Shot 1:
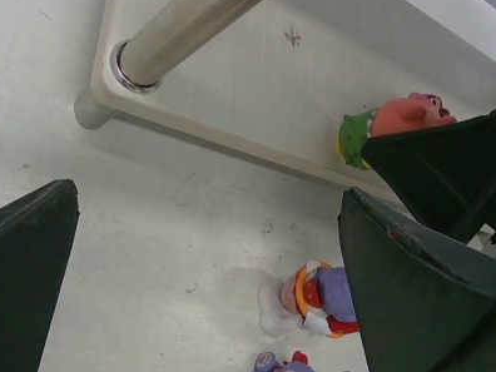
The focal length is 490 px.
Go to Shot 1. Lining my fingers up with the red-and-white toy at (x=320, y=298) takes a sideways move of 0.065 metres right.
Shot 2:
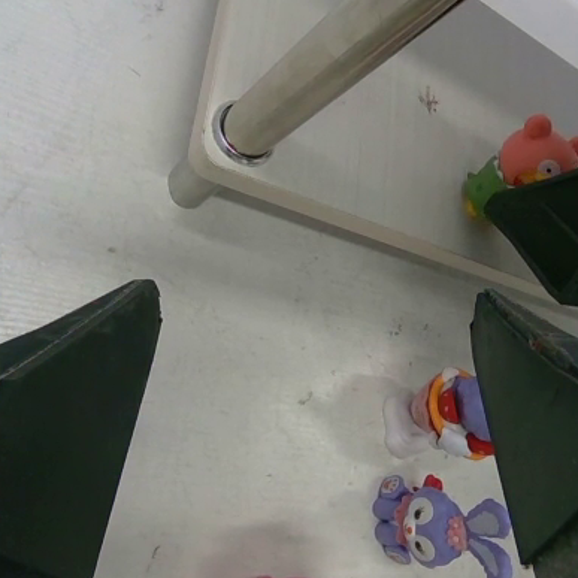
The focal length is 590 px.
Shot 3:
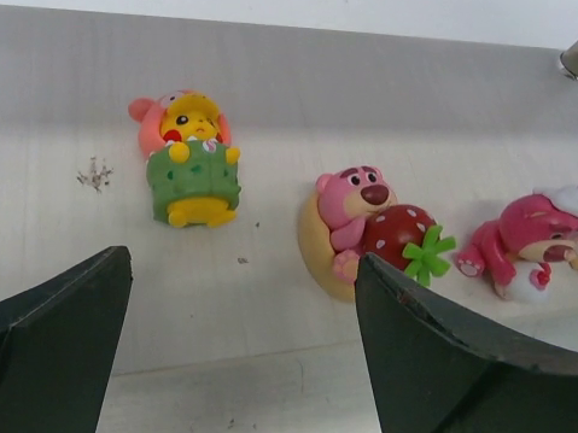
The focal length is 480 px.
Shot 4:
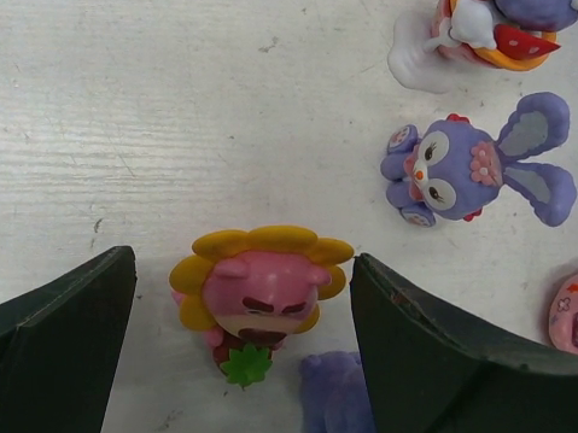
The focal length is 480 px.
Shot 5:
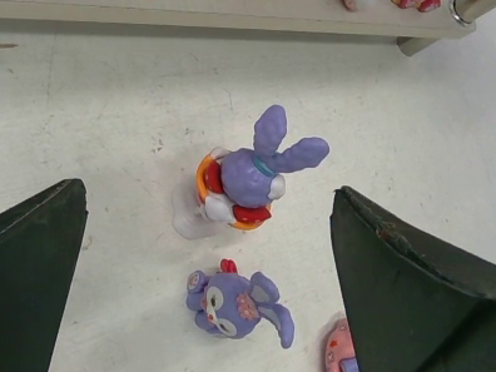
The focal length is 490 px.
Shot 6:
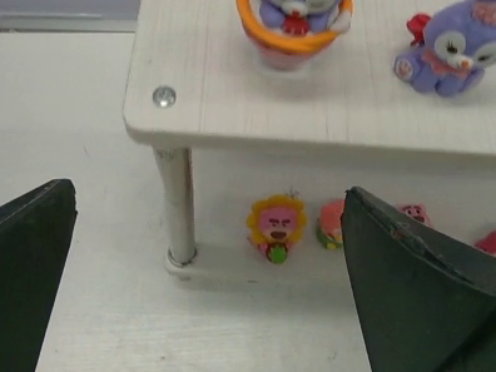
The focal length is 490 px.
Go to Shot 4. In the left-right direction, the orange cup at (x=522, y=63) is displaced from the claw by 0.103 metres right.
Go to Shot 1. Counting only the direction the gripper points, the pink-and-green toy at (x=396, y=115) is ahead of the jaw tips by 0.112 metres.
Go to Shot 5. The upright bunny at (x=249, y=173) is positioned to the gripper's right.
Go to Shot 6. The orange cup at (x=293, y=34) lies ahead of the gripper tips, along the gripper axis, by 0.088 metres.
